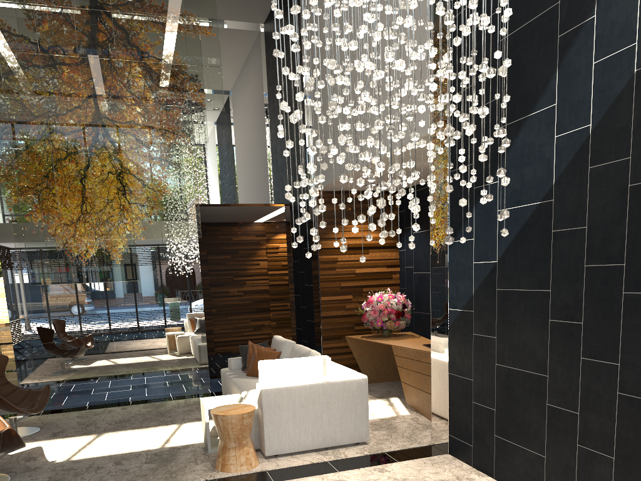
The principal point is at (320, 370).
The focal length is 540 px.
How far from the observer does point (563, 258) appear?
3.32m

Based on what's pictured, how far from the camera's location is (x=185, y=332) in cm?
870

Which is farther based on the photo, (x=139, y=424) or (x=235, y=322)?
(x=235, y=322)

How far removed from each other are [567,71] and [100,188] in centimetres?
597

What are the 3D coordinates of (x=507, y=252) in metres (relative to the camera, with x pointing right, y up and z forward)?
(1.32, 0.83, 3.82)

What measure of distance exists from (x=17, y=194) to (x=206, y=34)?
329 cm

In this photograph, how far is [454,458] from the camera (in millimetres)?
4727

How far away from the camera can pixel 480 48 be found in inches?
153

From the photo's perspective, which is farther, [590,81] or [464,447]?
[464,447]

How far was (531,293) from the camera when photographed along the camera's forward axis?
11.9ft

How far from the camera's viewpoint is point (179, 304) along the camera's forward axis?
8612 millimetres

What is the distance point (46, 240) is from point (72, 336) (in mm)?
1639

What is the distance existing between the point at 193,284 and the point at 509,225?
5921 mm

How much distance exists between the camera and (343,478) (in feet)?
14.3

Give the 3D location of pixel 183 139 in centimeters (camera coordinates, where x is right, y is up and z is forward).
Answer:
(-188, 316, 739)

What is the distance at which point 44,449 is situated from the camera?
5.49 meters

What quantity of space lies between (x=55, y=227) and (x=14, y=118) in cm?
136

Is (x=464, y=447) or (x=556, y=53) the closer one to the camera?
(x=556, y=53)

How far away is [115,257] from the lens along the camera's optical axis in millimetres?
7354

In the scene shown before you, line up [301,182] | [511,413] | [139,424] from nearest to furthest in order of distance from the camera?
1. [301,182]
2. [511,413]
3. [139,424]

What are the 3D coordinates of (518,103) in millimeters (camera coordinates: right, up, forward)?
(1308, 1759, 3564)

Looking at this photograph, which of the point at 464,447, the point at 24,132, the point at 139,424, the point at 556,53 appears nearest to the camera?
the point at 556,53

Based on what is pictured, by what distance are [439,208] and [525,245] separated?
116cm
